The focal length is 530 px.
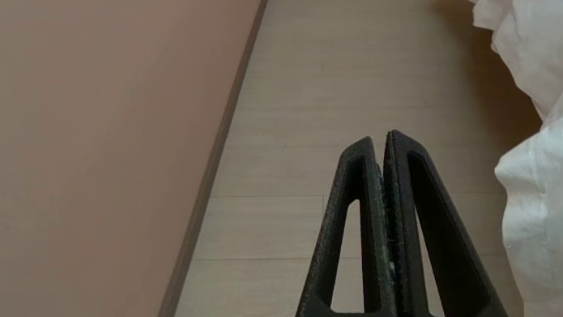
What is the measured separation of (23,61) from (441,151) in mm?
1022

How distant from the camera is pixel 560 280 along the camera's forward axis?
60.5 cm

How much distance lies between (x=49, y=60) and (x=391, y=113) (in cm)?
105.6

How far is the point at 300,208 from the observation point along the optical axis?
1.191m

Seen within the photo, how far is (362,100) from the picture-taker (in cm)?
157.7

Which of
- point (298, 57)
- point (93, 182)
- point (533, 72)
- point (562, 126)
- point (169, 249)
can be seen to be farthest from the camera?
point (298, 57)

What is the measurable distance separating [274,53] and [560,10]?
1.245 m

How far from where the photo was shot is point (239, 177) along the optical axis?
1.312 m

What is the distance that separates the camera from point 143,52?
904 mm

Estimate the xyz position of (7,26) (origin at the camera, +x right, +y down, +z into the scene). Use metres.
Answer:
(-0.265, -0.129, 0.549)

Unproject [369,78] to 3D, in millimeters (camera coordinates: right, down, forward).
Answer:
(287, -257, 1694)

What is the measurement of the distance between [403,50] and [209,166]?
3.009 ft

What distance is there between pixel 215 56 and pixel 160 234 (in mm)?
601

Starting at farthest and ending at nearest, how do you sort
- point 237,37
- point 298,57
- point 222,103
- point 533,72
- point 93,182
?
1. point 298,57
2. point 237,37
3. point 222,103
4. point 533,72
5. point 93,182

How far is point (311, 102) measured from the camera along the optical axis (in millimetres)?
1591

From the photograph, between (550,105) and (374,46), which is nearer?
(550,105)

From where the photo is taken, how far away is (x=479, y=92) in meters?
1.570

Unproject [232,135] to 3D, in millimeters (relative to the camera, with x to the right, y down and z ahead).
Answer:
(-130, -61, 1475)

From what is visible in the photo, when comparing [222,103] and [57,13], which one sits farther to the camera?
[222,103]

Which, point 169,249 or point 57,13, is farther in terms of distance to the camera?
point 169,249

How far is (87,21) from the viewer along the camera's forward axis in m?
0.714

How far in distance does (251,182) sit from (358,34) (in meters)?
0.960

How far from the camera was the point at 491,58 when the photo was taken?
1.741 meters
